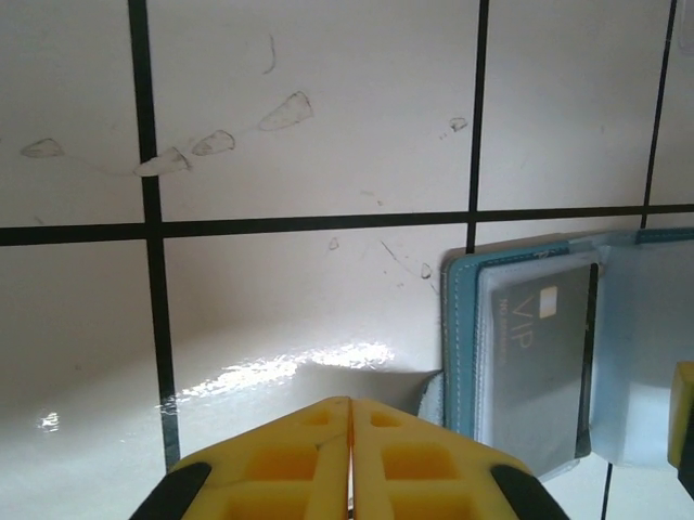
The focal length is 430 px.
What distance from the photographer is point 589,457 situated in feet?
0.666

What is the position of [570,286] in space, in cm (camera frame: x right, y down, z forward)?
(8.6, 0.9, 16.3)

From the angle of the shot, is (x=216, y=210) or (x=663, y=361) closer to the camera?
(x=216, y=210)

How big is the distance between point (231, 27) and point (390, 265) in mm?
78

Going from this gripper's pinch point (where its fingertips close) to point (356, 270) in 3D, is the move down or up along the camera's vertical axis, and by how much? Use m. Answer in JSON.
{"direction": "up", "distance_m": 0.032}

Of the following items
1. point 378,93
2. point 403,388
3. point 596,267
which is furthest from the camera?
point 596,267

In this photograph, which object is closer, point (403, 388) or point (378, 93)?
point (378, 93)

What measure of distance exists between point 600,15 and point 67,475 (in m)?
0.223

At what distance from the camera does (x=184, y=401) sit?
0.114 metres

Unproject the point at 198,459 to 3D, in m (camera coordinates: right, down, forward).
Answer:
(-0.023, 0.031, 0.066)

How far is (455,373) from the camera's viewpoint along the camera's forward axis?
147 mm

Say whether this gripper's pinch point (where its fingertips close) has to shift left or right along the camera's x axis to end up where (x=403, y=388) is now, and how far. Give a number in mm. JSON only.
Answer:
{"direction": "right", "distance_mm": 19}

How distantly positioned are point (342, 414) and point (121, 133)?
0.079m

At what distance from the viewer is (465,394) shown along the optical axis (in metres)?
0.150

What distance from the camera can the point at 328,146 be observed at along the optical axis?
119mm

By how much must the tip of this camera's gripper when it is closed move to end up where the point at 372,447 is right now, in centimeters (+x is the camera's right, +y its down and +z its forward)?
(0.3, -0.4, -2.5)

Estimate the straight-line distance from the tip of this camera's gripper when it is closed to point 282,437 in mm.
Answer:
25

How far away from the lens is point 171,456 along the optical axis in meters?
0.115

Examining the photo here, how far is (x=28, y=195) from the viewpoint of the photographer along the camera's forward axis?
0.091 m

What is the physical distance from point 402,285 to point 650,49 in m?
0.144

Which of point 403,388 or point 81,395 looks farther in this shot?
point 403,388

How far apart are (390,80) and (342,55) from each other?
0.016m

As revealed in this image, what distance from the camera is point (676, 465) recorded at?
14.4 cm

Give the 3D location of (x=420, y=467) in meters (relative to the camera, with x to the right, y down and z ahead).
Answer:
(0.013, 0.035, 0.074)

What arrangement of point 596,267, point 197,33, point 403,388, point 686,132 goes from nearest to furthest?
point 197,33 < point 403,388 < point 596,267 < point 686,132

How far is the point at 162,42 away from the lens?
0.320 feet
